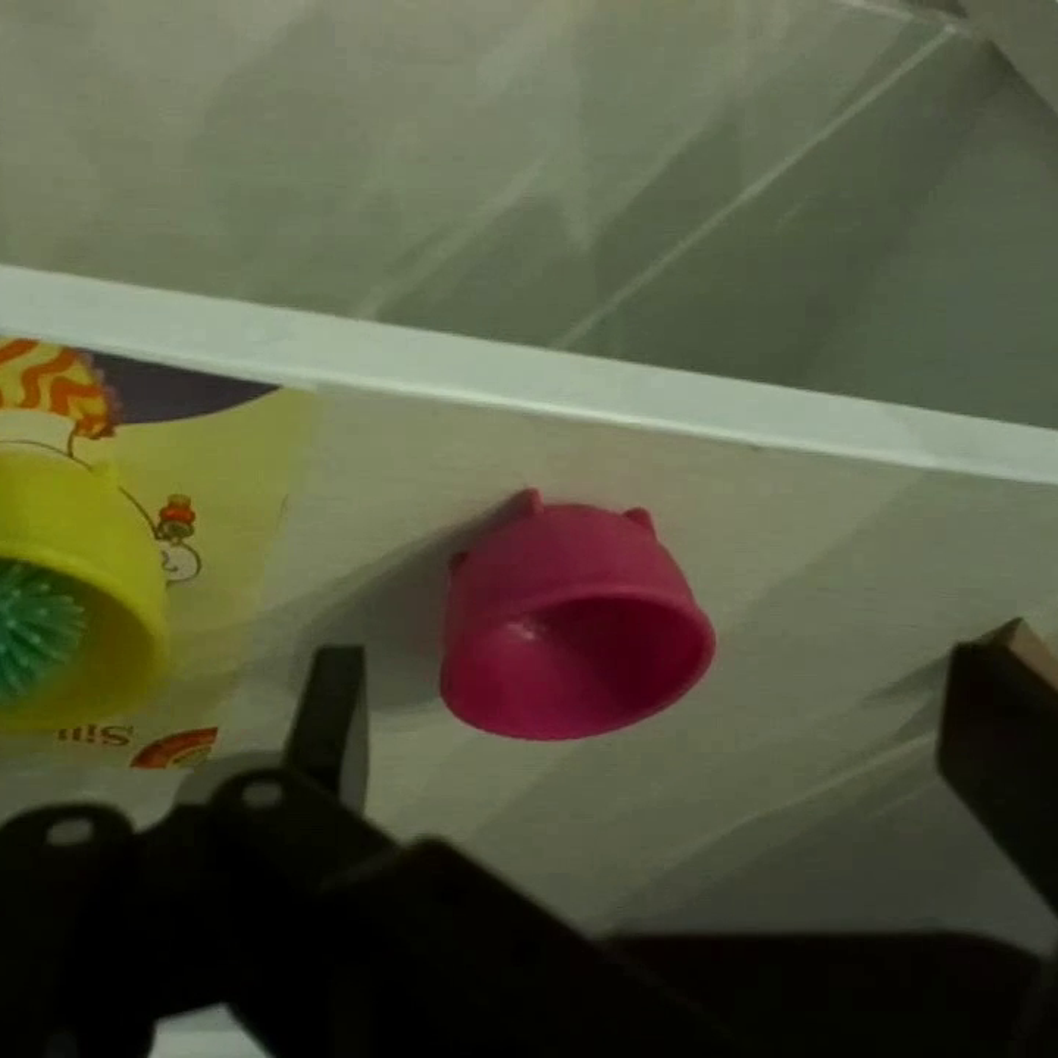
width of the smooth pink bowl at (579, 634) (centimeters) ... 5.6
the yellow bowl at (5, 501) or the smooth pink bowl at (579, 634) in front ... yellow bowl
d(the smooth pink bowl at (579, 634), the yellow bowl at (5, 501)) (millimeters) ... 123
